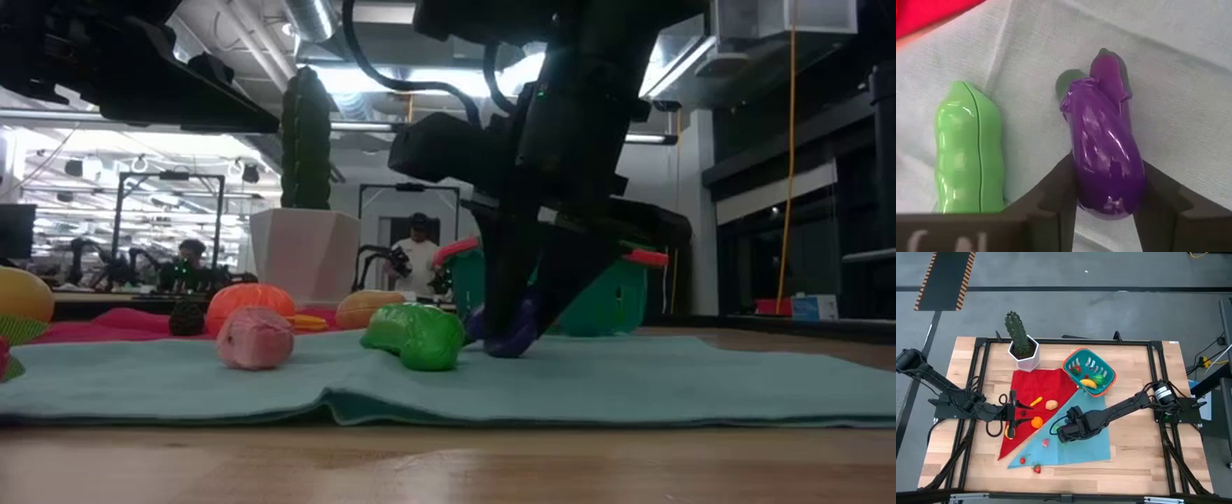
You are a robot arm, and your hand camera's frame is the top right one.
[request] Tell which is farther away: pixel x=946, y=178 or the eggplant at x=1102, y=143. Reply in plain English.
[reply] Pixel x=946, y=178, it's more distant.
[request] Which one is closer up, pixel x=1001, y=222 or pixel x=1046, y=141? Reply in plain English.
[reply] Pixel x=1001, y=222 is closer to the camera.
[request] I'm wondering how far the eggplant at x=1102, y=143 is from pixel x=1001, y=222. (Unit: centimeters) Reply in plain English.
[reply] I'd say 4.9 cm.
[request] Compared with pixel x=942, y=109, is pixel x=908, y=82 closer to the camera?
[reply] nope
[request] Is the separation between pixel x=1037, y=155 and the camera under 21 cm?
[reply] yep
[request] Quick one: depth of pixel x=974, y=69 in centimeters? Reply in plain English.
[reply] Approximately 12.8 cm.
[request] Can you measure pixel x=1037, y=155 to pixel x=974, y=69 in centimeters? Reply in plain English.
[reply] About 5.8 cm.
